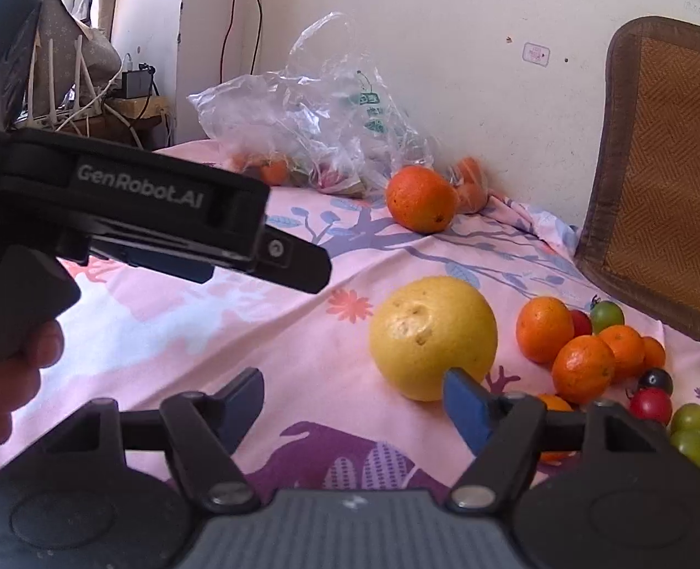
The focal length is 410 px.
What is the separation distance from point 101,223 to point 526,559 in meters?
0.11

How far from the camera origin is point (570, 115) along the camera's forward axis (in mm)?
406

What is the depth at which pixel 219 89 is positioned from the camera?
0.43m

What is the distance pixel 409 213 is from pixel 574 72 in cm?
27.3

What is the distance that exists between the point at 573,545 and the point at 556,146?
0.49 metres

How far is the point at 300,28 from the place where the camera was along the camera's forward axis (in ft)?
2.02

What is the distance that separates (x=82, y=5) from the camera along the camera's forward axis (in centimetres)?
79.9

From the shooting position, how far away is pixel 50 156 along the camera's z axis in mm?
79

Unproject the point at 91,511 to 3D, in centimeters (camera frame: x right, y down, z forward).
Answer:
(-3.8, 3.4, 4.5)

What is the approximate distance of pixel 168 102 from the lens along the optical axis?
67.5 centimetres

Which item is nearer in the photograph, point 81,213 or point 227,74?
point 81,213

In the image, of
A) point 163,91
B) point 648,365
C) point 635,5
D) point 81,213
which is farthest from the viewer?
point 163,91

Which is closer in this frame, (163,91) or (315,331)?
(315,331)

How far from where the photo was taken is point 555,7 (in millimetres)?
360

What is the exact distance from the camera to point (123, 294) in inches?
9.86

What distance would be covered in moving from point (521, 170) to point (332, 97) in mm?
253

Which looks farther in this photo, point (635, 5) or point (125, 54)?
point (125, 54)

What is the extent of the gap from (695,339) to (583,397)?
0.759ft

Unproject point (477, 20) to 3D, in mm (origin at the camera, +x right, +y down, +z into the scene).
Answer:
(163, -338, 430)

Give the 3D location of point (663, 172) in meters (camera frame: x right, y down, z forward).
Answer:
(0.344, -0.121, 0.342)

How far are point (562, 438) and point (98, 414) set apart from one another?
4.10 inches

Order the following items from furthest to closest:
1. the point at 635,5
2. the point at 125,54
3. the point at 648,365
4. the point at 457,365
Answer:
the point at 125,54
the point at 635,5
the point at 648,365
the point at 457,365

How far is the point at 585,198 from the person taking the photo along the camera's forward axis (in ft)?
1.41
